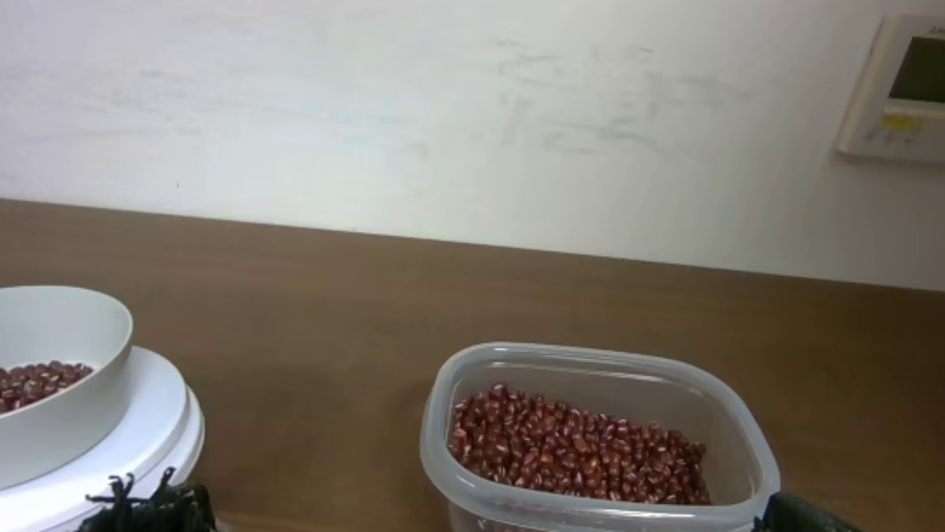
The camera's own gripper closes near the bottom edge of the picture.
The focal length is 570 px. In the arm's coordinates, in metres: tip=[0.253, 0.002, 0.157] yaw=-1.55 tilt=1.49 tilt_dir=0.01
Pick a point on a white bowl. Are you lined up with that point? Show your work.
White bowl: at (23, 326)
Going straight down, the gripper lands: below the picture
Gap right in the picture ~ -0.249 m
Gap up in the picture ~ 0.193 m
Picture right, in the arm's axes = (cos(yaw), sin(yaw)) = (cos(-1.55), sin(-1.55)) = (0.021, -1.000)
Picture up, in the arm's axes = (-sin(yaw), cos(yaw)) = (1.000, 0.021)
Move = gap right * picture right + gap up * picture up = -0.249 * (0.021, -1.000) + 0.193 * (1.000, 0.021) = (0.188, 0.253) m
Goal = tip + move = (0.253, 0.002) + (0.188, 0.253) = (0.441, 0.255) m
Length of the move = sqrt(0.188**2 + 0.253**2) = 0.315 m
Lined up (within 0.02 m)? 0.315 >= 0.02, so no
